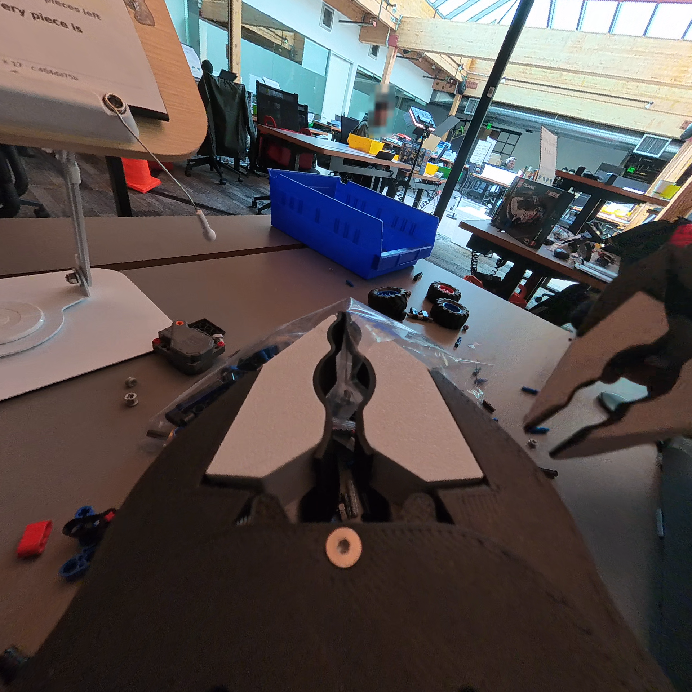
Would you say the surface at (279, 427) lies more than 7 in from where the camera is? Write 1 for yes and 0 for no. 0
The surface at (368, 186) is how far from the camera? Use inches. ~117.9 in
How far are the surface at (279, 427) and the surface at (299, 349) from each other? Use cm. ~3.6 cm
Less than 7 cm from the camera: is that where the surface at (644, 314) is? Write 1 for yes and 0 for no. 0
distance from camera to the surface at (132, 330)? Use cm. ~27.4 cm
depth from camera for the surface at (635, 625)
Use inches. ~7.3 in
